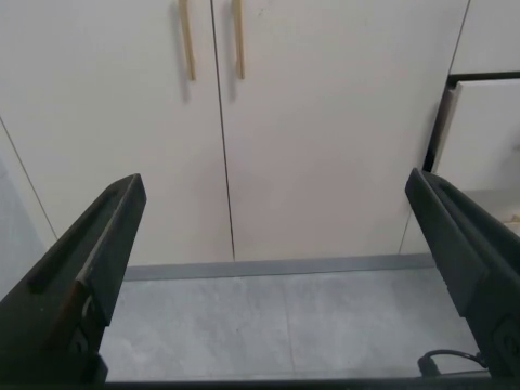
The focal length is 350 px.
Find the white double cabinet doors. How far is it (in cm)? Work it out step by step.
Pixel: (317, 129)
Edges: (8, 132), (429, 132)
Apparent size = 429 - 8 = 421 px
Physical size ≈ 77.6 cm
Depth = focal length * physical size / apparent size = 350 * 77.6 / 421 = 64.5 cm
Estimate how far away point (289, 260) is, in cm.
87.5
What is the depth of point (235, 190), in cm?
73.1
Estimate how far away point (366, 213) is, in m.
0.790
